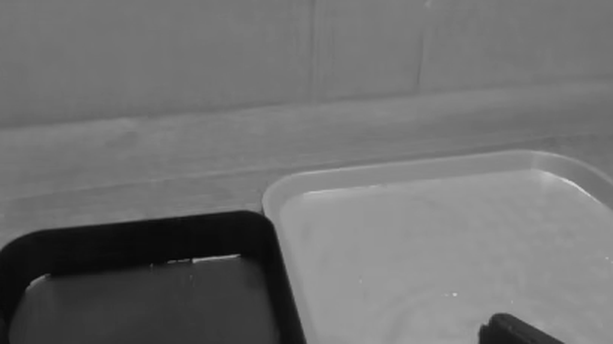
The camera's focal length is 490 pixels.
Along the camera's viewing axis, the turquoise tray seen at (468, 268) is 34.7 cm out.
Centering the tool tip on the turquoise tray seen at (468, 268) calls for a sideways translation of 16.1 cm right.
